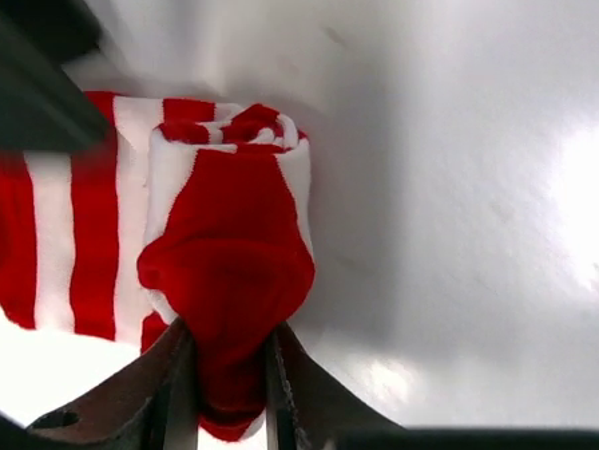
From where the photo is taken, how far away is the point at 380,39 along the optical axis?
132mm

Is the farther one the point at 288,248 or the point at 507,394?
the point at 507,394

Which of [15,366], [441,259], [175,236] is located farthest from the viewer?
[15,366]

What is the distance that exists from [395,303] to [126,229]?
0.260ft

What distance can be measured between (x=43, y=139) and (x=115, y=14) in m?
0.06

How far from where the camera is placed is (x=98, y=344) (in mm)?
178

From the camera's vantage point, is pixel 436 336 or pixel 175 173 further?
pixel 436 336

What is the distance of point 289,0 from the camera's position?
0.14 meters

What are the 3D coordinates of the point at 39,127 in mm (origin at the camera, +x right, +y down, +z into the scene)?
(-55, -20, 107)

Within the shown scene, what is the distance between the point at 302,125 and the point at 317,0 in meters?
0.03

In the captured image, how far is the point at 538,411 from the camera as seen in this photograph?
0.471 ft

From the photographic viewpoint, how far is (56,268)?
15.4 centimetres

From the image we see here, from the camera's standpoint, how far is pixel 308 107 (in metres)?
0.14

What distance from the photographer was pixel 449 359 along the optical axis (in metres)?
0.15

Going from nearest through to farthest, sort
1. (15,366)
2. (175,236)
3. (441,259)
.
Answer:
(175,236) → (441,259) → (15,366)

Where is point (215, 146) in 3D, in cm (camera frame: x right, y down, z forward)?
(-1.9, -1.8, 12.1)

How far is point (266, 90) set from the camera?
0.465 ft

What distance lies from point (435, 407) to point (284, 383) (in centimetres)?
7.6

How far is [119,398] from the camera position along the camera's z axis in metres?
0.08

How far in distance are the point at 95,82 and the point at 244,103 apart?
4.7 cm

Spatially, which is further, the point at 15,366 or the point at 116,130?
the point at 15,366

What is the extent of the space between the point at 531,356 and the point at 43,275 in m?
0.14

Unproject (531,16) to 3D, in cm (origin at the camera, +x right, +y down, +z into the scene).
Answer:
(5.1, -4.6, 12.3)
